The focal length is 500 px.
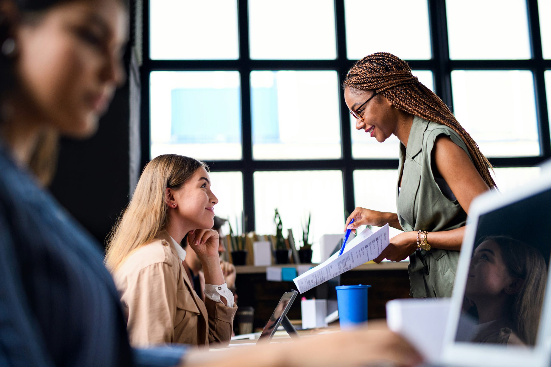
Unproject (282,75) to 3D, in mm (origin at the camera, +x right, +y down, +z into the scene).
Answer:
(72, -1042, 4852)

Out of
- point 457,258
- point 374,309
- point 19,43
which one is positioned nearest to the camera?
point 19,43

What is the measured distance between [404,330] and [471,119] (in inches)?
185

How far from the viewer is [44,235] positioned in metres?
0.52

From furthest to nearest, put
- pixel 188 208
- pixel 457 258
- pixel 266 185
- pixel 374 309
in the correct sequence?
pixel 266 185
pixel 374 309
pixel 188 208
pixel 457 258

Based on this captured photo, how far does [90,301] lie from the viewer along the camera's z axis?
0.55 metres

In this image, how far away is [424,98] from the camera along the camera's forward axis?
73.3 inches

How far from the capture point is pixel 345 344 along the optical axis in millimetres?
498

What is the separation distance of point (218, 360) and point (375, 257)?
1225 millimetres

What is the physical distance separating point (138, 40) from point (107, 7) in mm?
3924

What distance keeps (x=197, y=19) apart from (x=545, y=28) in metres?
3.52

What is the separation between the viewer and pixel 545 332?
499 millimetres

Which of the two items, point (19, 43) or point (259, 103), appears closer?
point (19, 43)

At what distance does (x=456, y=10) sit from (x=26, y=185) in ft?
17.4

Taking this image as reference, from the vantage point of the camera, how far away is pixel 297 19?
5.00 meters

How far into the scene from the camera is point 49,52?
0.49 m

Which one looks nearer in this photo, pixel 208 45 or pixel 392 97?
pixel 392 97

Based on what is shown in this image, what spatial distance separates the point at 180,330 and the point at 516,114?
174 inches

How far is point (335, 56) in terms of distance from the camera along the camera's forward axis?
4.91m

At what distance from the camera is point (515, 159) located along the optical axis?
476 cm

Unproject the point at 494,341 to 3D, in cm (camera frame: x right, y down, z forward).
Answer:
(34, 24, 77)

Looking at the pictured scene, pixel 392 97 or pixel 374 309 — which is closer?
pixel 392 97

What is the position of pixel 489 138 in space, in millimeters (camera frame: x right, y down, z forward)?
(2057, -435, 4844)
